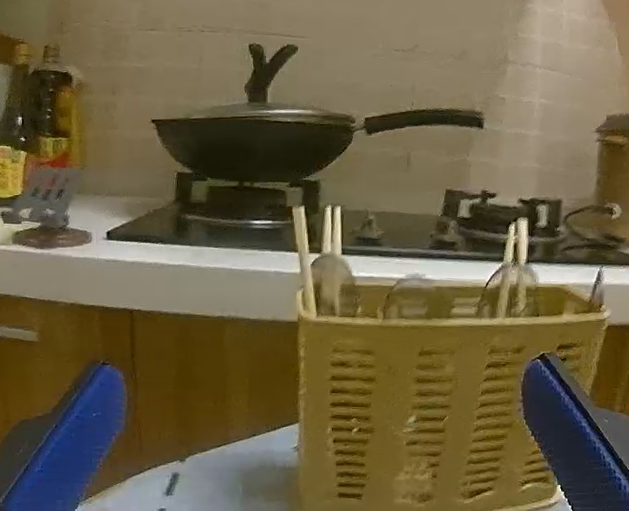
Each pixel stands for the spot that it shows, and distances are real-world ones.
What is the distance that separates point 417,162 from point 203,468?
853mm

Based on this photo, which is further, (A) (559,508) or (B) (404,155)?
(B) (404,155)

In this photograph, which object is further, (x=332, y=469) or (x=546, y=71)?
(x=546, y=71)

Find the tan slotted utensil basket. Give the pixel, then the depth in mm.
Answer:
[447,405], 277 mm

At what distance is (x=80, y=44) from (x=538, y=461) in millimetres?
1105

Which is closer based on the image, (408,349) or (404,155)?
(408,349)

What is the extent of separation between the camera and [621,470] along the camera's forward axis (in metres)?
0.070

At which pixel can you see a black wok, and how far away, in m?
[255,150], 0.680 m

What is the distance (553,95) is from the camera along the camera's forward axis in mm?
1053

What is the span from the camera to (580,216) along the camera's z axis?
1.113 meters

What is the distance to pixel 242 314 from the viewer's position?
1.604 feet

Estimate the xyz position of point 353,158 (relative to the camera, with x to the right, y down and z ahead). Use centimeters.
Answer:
(8.2, -20.0, 105.7)

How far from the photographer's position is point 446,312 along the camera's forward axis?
13.26 inches

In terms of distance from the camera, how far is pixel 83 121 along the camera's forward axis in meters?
1.002

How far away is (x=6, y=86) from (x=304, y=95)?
0.602m

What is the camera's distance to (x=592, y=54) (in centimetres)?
103.8

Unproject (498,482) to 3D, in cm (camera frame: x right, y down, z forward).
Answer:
(11.7, 14.7, 29.3)

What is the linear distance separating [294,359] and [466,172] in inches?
28.43

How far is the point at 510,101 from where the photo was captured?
1.051 metres
